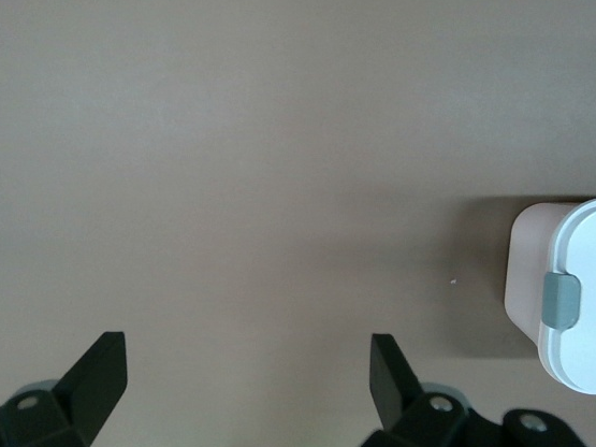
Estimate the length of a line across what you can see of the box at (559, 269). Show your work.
Real size: about 21.5 cm
Edge pixels: (559, 204), (559, 380)
Apparent size = 380 - 204 = 176 px
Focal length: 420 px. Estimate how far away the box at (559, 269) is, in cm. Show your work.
Distance = focal length * real size / apparent size = 420 * 21.5 / 176 = 51.3 cm
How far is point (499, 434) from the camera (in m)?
0.098
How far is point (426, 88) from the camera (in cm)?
60.0
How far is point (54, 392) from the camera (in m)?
0.116
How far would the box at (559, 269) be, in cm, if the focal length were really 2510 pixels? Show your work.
Distance = focal length * real size / apparent size = 2510 * 21.5 / 176 = 306.6 cm
